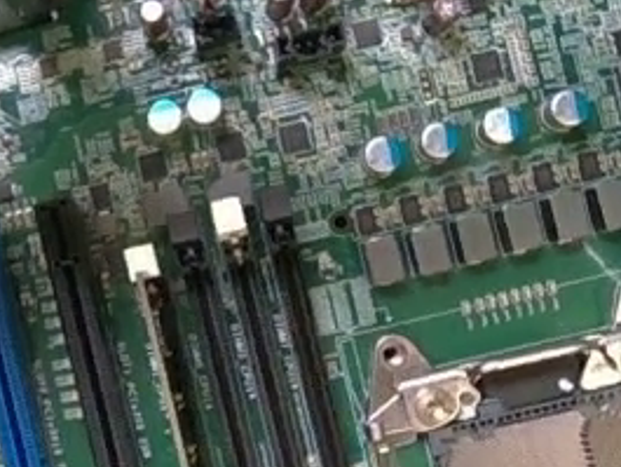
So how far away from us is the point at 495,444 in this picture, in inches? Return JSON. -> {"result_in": 8.5}
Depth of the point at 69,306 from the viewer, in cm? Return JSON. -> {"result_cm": 20.3}
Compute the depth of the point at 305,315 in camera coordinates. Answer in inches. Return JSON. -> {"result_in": 8.3}
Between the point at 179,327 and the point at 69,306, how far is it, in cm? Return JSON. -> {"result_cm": 2.6}
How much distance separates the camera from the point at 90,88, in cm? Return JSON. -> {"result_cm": 21.6}
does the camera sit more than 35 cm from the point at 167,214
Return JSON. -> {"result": false}
